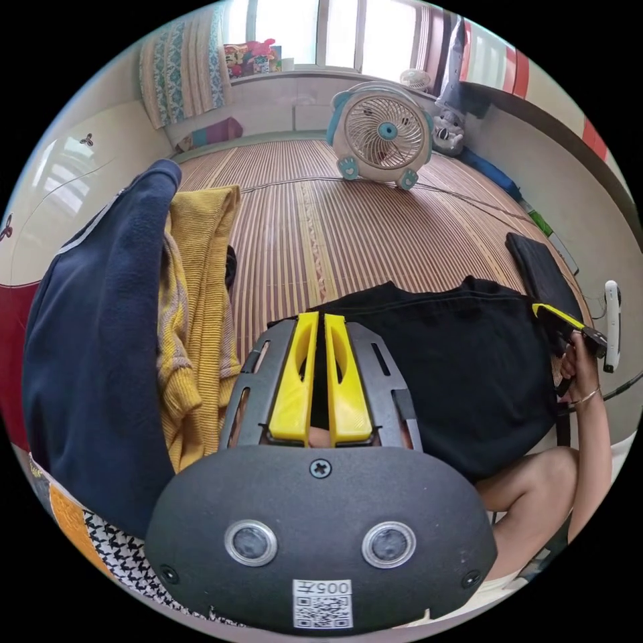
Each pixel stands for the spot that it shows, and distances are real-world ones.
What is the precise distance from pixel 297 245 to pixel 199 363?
28.9 cm

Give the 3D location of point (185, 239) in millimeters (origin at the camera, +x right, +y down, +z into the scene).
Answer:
(-153, -96, 161)

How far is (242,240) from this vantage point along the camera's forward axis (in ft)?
1.203

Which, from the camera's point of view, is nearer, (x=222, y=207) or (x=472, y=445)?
(x=222, y=207)

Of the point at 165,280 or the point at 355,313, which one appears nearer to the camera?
the point at 165,280

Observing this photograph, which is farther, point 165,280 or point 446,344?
point 446,344

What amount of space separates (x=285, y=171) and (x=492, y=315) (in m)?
0.777

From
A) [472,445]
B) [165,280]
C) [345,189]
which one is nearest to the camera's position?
[165,280]

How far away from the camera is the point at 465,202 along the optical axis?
0.536 m

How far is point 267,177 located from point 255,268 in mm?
464

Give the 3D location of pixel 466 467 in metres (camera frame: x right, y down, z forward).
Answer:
(0.228, 0.226, 0.199)

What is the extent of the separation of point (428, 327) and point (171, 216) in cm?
40.7

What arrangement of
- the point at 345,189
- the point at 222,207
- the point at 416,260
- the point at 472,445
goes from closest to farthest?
the point at 222,207, the point at 472,445, the point at 416,260, the point at 345,189

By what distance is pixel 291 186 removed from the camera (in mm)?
476

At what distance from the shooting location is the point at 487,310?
1.033 feet

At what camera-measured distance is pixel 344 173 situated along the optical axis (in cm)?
47.4

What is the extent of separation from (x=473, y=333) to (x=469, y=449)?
0.679 ft

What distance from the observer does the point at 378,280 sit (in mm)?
334

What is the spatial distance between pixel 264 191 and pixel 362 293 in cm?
45.2

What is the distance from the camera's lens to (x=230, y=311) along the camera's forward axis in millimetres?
188

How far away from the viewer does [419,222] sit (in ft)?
1.419

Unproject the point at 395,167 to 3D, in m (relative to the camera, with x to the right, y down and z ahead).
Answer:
(0.227, -0.512, 0.451)

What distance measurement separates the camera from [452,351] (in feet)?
0.906
